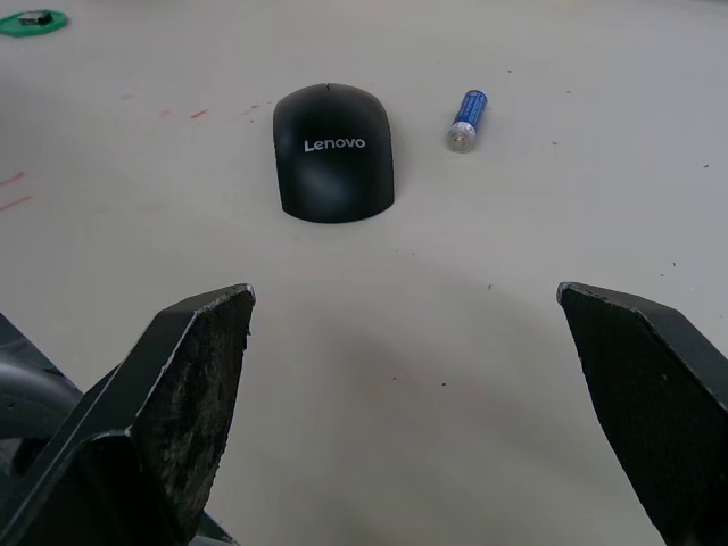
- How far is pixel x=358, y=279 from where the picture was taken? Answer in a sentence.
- It's roughly 17.1 centimeters from the lens.
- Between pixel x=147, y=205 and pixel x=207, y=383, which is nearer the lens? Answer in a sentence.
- Pixel x=207, y=383 is closer to the camera.
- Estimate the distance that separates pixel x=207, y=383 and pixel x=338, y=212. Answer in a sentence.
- The distance is about 12.8 centimeters.
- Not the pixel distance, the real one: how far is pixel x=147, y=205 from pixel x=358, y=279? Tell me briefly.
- Roughly 10.6 centimeters.
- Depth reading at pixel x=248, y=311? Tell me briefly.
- Maybe 9.9 centimeters.
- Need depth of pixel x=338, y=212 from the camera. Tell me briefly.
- Somewhere near 19.4 centimeters.
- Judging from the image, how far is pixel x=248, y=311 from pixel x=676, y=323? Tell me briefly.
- Straight line: 8.1 centimeters.
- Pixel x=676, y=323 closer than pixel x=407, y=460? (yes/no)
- yes
